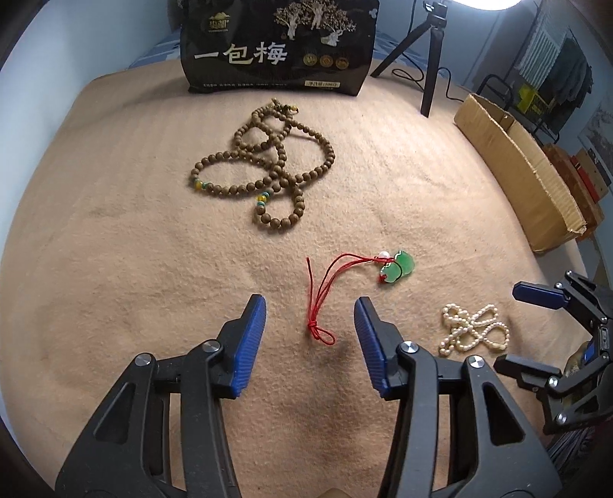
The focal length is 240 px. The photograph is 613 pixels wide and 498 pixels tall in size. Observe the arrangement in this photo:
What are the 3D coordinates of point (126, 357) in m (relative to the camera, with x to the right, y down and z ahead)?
(-0.109, 0.070, 0.098)

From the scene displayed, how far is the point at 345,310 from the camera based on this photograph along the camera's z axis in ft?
0.446

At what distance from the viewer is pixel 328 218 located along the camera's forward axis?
0.542ft

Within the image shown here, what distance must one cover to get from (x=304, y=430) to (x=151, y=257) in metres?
0.141

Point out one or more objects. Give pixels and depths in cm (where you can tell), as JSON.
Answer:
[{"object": "black printed bag", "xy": [280, 46], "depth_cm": 20.7}, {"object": "brown bead necklace", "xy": [268, 169]}, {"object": "red cord", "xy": [312, 325]}, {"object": "green pendant", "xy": [397, 267], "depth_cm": 15.2}, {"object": "black tripod", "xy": [433, 67], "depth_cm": 24.8}]

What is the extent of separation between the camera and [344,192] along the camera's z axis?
0.180 meters

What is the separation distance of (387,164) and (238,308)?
178 mm

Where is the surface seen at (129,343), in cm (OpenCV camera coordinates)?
(-10.8, 6.1, 10.3)

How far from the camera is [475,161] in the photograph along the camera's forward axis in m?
0.251

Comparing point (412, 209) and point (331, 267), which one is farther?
point (412, 209)

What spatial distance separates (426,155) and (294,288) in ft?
0.685

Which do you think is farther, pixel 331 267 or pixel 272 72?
pixel 272 72

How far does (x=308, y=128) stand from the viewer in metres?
0.205

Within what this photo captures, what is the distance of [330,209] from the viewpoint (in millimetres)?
169

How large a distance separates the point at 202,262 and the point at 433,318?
6.17 inches

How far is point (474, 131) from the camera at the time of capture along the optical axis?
0.260 m

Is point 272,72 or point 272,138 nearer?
point 272,138

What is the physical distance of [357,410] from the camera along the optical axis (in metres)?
0.108
